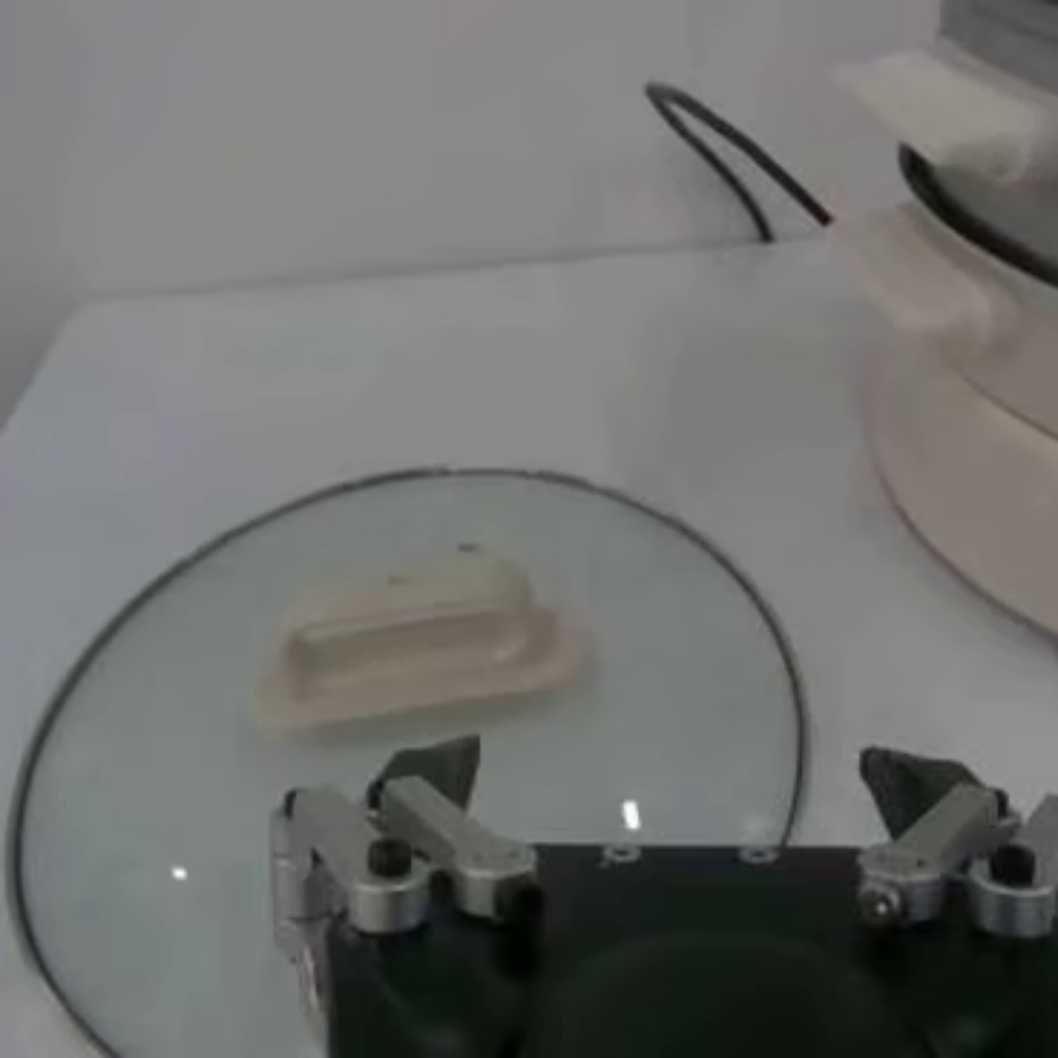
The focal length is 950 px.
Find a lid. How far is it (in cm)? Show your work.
Pixel: (648, 754)
Edges: (14, 903), (742, 579)
Apparent span = √((742 - 14)² + (903 - 579)²) = 797 px
True span ≈ 29.0 cm
Depth = focal length × true span / apparent span = 950 × 29.0 / 797 = 34.6 cm
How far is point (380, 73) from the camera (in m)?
0.55
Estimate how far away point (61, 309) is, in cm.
59.6
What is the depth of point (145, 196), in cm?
56.6
